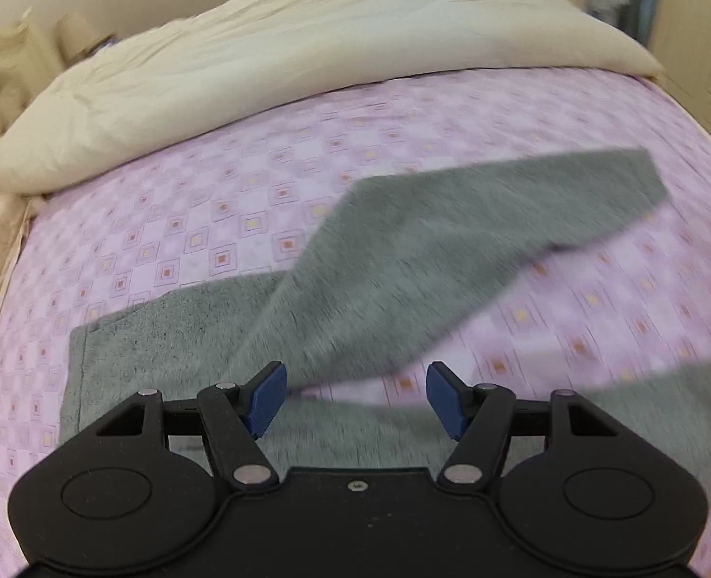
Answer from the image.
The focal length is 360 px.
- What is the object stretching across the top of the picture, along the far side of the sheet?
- It is a long, plump, cream-coloured bundle of fabric that resembles rolled bedding.
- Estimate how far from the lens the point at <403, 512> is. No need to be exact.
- 5 centimetres
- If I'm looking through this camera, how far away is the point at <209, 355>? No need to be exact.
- 32 centimetres
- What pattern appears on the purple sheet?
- Small nested squares
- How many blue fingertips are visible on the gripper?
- Two
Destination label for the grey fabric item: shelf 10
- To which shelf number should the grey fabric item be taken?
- Shelf 10
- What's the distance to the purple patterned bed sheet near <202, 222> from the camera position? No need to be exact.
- 47 centimetres
